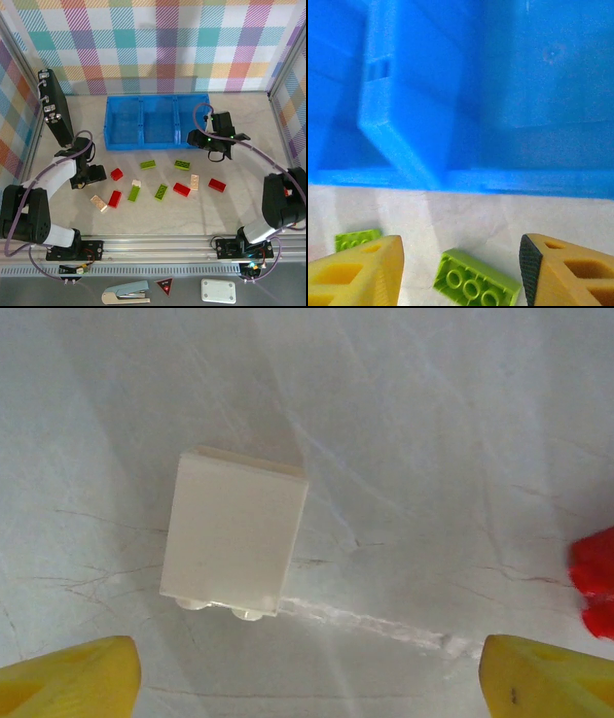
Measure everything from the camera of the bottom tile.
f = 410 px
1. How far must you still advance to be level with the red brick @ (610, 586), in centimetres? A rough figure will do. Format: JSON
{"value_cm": 2}
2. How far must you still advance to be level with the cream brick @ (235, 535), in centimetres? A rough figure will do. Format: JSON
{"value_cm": 2}
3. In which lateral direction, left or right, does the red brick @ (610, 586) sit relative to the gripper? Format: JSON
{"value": "right"}
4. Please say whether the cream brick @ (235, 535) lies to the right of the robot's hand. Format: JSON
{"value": false}
